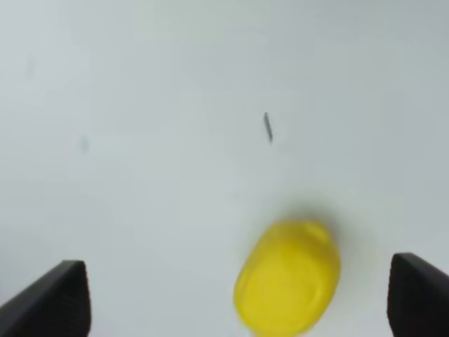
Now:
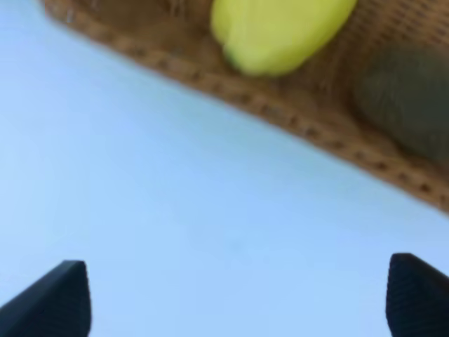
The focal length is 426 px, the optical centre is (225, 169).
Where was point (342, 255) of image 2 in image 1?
out of view
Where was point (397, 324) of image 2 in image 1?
on the gripper
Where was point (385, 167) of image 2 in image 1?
out of view
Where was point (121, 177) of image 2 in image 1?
out of view
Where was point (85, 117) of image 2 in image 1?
out of view
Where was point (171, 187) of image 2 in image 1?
out of view
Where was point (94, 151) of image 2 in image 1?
out of view
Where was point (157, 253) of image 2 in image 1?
out of view
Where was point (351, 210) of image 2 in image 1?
out of view
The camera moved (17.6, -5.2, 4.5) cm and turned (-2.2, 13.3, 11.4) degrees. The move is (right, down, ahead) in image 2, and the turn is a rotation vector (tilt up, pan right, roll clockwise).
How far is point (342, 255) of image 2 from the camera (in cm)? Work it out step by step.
In image 1: out of view, so can't triangulate
Estimated depth ≈ 32.0 cm
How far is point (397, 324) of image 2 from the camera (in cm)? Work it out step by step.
In image 1: it moves with the camera, so can't triangulate
Estimated depth ≈ 11.3 cm
